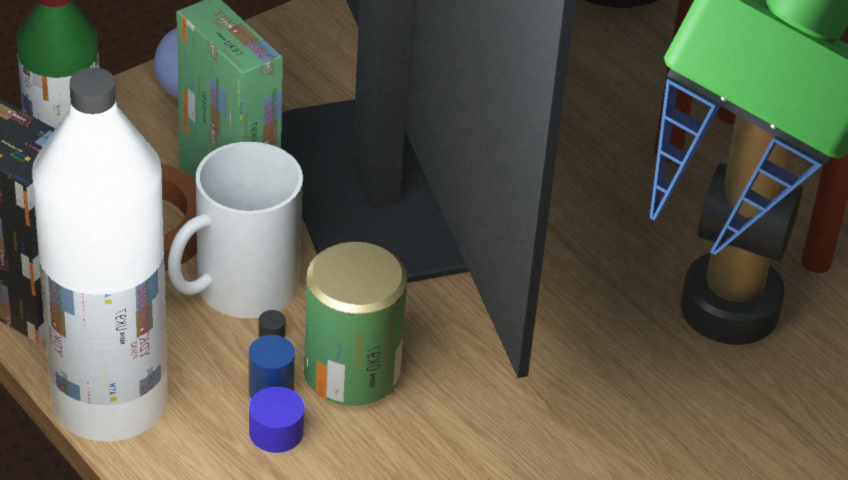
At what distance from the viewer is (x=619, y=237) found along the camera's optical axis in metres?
1.929

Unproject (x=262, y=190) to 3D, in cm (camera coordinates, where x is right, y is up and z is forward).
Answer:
(-12.7, 3.9, 185.0)

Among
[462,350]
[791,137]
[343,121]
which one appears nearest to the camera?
[791,137]

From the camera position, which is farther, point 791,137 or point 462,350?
point 462,350

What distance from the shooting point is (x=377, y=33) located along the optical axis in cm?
180.4

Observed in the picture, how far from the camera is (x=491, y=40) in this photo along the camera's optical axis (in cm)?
161.2

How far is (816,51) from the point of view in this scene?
1.378 metres

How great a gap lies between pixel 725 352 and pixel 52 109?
574 millimetres

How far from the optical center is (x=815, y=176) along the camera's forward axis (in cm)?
199.8

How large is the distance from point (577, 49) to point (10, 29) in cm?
149.9

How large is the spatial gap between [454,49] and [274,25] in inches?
17.04

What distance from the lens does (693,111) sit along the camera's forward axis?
6.726 ft

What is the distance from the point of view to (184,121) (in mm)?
1899

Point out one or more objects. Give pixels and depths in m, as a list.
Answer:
- monitor (464, 140): 1.719 m
- bottle (102, 266): 1.614 m

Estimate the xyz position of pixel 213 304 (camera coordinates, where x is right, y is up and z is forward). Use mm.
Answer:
(-165, -51, 1842)

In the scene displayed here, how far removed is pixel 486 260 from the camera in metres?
1.716

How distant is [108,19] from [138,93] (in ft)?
4.707

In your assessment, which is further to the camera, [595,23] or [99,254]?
[595,23]
